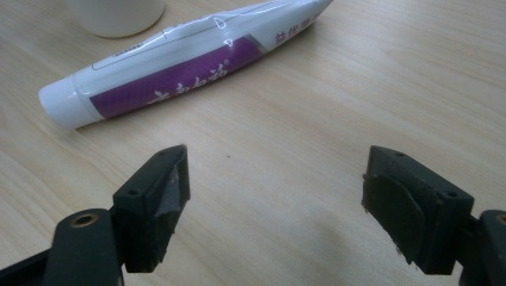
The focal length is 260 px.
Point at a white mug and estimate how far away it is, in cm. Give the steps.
Location: (111, 18)
Opposite edges: (78, 19), (156, 19)
Apparent span = 156 - 78 = 78 px
True span: about 5.7 cm
Distance = focal length * true span / apparent span = 260 * 5.7 / 78 = 19.0 cm
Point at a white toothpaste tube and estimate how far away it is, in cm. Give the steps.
Location: (201, 49)
Opposite edges: (175, 26), (199, 85)
Apparent span = sqrt((199 - 175)^2 + (85 - 26)^2) = 64 px
True span: about 3.7 cm
Distance = focal length * true span / apparent span = 260 * 3.7 / 64 = 15.0 cm
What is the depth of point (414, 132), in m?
0.158
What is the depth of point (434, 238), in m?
0.067
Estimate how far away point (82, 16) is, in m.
0.192
